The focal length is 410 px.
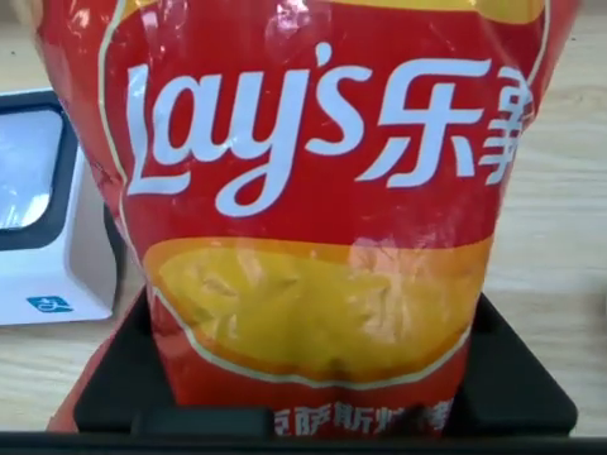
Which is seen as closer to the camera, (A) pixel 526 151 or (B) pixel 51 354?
(B) pixel 51 354

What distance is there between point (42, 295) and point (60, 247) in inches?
1.16

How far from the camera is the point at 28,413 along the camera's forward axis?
195 millimetres

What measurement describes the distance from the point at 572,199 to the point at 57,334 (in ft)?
0.977

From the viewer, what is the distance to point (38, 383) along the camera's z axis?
0.201 metres

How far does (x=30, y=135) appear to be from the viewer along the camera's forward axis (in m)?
0.203

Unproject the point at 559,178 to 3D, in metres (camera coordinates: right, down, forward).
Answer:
(0.151, -0.029, 0.258)

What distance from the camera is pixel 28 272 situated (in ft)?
0.565

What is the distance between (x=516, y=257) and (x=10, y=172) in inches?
10.44

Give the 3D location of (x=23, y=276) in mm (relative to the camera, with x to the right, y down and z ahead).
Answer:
(-123, 21, 173)

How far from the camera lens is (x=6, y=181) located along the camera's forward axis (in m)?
0.191

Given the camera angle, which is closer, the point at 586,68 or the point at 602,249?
the point at 602,249

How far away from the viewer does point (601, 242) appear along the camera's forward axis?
23.6 cm

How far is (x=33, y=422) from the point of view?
0.193 m

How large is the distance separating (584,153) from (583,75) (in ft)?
0.257

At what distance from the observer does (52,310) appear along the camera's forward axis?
198mm

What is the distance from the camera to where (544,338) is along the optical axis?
0.209 m

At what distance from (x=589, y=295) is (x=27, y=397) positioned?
0.948ft

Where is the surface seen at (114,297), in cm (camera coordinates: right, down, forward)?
(-10.5, 3.9, 22.2)

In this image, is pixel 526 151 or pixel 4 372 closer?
pixel 4 372

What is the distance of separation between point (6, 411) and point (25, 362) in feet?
0.079
